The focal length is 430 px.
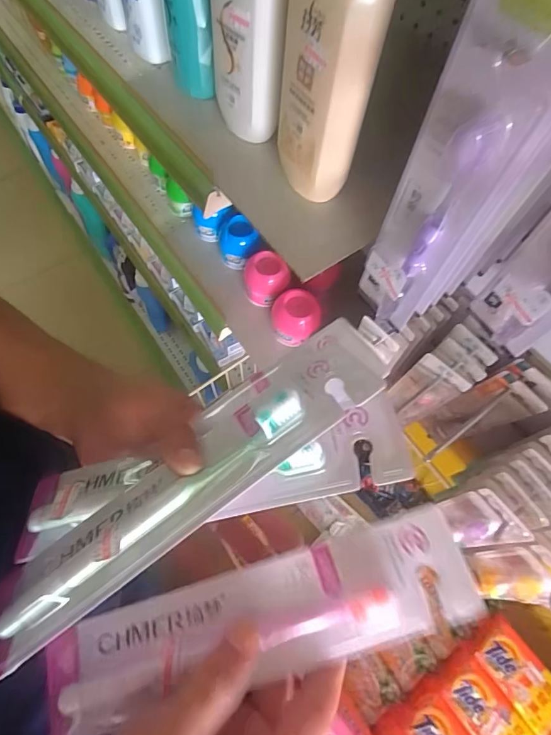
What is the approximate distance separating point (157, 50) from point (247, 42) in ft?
0.609

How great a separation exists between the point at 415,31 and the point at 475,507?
1.787 ft

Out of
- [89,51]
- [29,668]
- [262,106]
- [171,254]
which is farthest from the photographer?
[171,254]

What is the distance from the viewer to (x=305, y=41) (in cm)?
25.2

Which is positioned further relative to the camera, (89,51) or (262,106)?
(89,51)

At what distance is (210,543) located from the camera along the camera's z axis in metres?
0.313

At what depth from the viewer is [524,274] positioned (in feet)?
0.942

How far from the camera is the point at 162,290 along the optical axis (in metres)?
0.944

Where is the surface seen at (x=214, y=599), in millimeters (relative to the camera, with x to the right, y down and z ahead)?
(-37, 124, 266)

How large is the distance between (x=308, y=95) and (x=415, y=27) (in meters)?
0.341

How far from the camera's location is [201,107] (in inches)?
16.13

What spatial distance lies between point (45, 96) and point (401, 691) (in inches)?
47.94

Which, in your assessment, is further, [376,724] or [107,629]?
[376,724]

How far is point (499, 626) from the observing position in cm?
69.9

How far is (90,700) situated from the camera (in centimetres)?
25.3

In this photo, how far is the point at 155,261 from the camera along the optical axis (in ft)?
3.076

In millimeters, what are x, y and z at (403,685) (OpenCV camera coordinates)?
(175, 432, 707)

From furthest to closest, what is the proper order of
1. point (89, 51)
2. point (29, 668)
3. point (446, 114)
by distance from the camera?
point (89, 51)
point (29, 668)
point (446, 114)

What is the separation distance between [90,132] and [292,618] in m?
0.870

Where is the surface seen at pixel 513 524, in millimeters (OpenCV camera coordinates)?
(190, 118, 388)

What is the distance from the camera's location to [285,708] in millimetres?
244

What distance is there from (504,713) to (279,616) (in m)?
0.590

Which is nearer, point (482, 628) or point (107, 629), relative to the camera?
point (107, 629)
